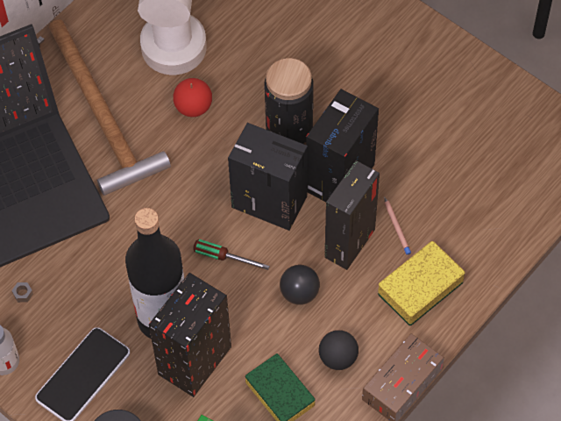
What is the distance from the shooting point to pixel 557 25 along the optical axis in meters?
3.808

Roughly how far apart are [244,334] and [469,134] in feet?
1.570

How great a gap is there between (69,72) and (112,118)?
127 mm

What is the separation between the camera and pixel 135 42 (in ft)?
8.795

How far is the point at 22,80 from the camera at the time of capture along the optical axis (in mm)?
2522

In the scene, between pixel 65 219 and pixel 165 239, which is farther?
pixel 65 219

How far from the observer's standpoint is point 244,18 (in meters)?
2.700

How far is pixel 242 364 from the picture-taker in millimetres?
2411

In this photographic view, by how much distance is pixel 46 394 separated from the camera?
7.820 feet

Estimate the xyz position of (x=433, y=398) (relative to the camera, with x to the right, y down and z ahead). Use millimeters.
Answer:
(306, 377, 3377)

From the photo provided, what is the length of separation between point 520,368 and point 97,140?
119.5 cm

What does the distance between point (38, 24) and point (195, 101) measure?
46.8 centimetres

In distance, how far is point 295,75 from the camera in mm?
2467

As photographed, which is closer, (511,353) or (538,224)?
(538,224)

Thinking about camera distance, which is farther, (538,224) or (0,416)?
(0,416)

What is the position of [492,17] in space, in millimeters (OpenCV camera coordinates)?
(480, -438, 3822)

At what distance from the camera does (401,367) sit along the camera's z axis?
7.742 ft
